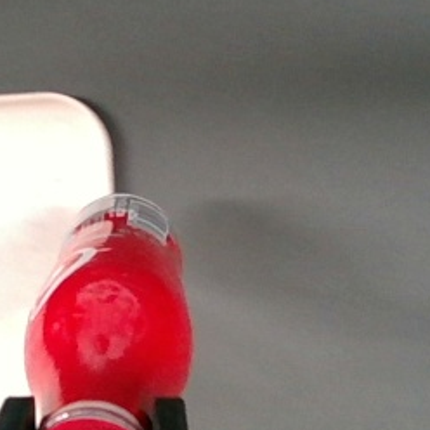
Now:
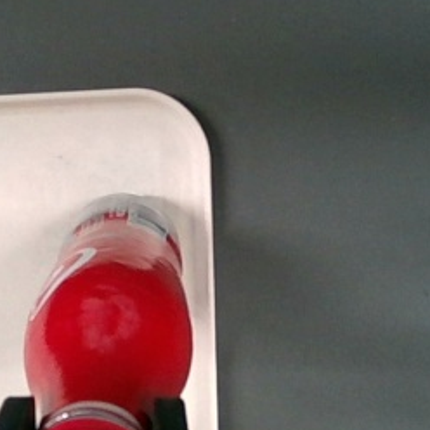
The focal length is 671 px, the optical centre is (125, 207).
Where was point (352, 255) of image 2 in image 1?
[235, 227]
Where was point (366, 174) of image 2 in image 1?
[245, 160]
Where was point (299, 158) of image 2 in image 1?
[189, 148]
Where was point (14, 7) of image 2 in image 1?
out of view
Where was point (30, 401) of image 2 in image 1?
on the gripper
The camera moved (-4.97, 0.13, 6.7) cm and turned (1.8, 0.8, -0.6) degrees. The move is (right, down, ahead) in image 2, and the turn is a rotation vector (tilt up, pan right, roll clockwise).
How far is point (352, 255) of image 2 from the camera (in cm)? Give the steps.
Match in image 1: (235, 227)
Lens distortion: small
Corrected for the turn = (235, 227) rotated by (-1.8, -0.8, 0.6) degrees = (225, 249)
Parallax in x = 225 - 352 = -127 px
Pixels from centre = 225 - 125 = 100 px
Depth = (focal length * move right - pixels from centre * move ahead) / parallax = (671 * (-4.97) - 100 * 6.7) / (-127) = (-3334.87 - 670) / (-127) = -4004.87 / (-127) = 31.5 cm
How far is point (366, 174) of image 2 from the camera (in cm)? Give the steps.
Match in image 1: (245, 160)
Lens distortion: small
Corrected for the turn = (245, 160) rotated by (-1.8, -0.8, 0.6) degrees = (236, 182)
Parallax in x = 236 - 366 = -130 px
Pixels from centre = 236 - 125 = 111 px
Depth = (focal length * move right - pixels from centre * move ahead) / parallax = (671 * (-4.97) - 111 * 6.7) / (-130) = (-3334.87 - 743.7) / (-130) = -4078.57 / (-130) = 31.4 cm
